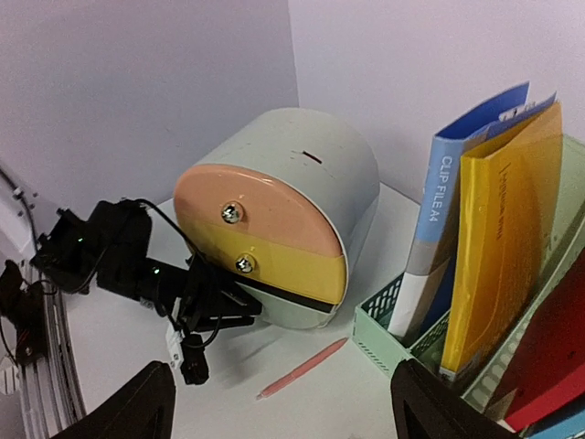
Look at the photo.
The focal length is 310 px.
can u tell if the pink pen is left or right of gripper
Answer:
right
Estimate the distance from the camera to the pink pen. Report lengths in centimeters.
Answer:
38.8
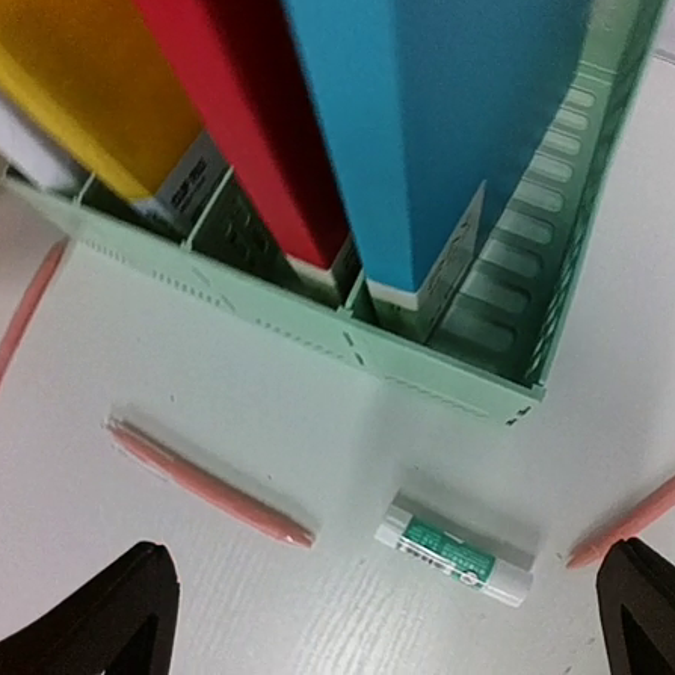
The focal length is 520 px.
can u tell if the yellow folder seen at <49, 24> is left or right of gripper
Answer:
left
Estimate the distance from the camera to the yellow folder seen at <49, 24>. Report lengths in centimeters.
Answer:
14.3
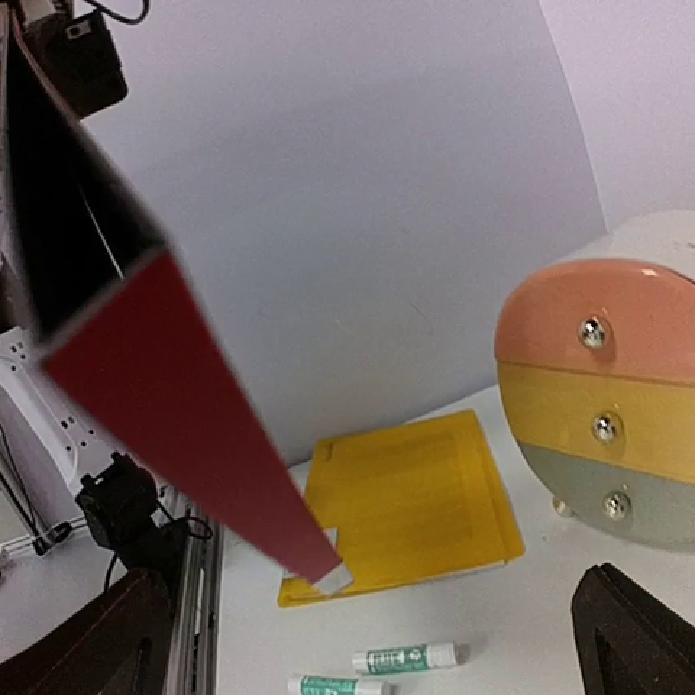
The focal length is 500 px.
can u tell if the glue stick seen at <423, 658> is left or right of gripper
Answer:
right
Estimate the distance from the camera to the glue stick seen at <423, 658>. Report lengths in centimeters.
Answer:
32.8
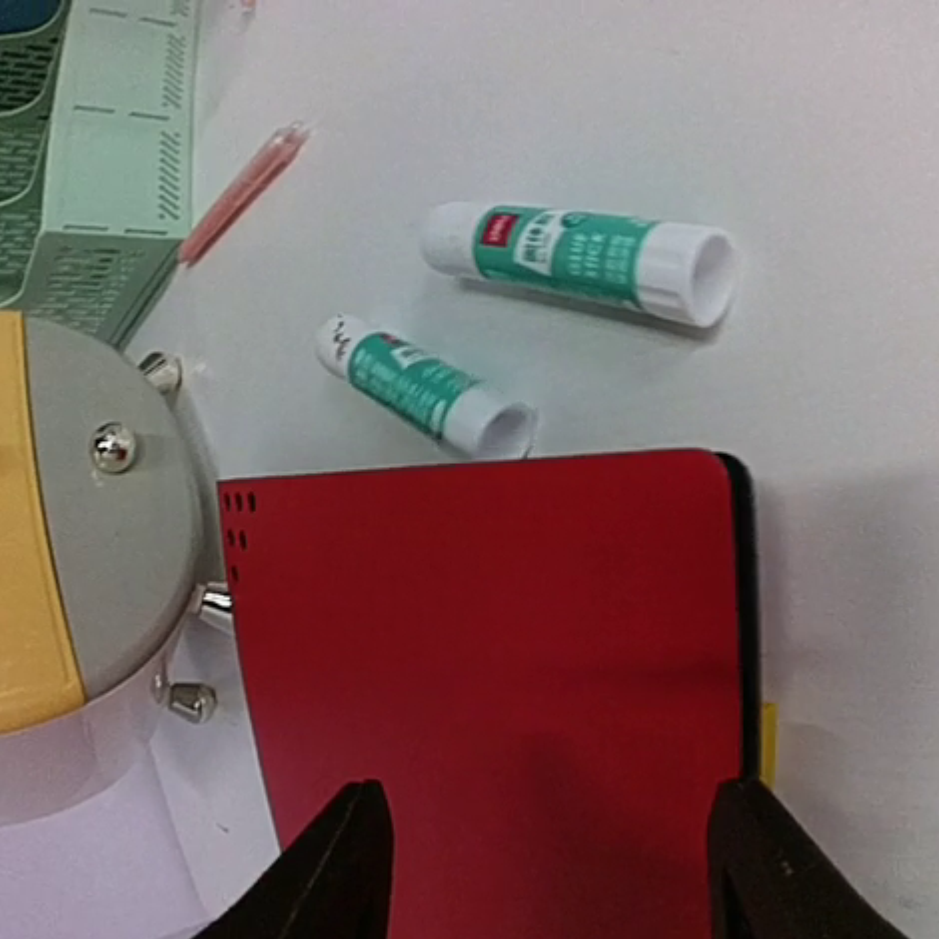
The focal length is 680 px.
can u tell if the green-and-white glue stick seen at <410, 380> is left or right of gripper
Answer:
left
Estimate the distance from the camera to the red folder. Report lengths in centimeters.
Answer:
13.3
